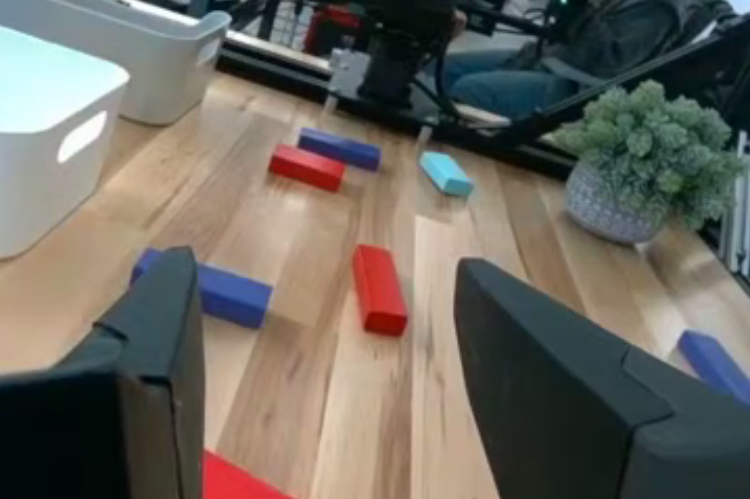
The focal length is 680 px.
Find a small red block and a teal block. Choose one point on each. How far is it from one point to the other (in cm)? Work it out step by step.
Small red block: at (295, 161), depth ≈ 55.7 cm
Teal block: at (443, 170), depth ≈ 63.5 cm
Gap across the image ≈ 13.6 cm
Depth gap = 63.5 − 55.7 = 7.8 cm
Distance = √(gap across the image² + depth gap²) = √(13.6² + 7.8²) = 15.7 cm
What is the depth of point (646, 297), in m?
0.546
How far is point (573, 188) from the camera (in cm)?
64.1
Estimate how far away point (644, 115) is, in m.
0.589
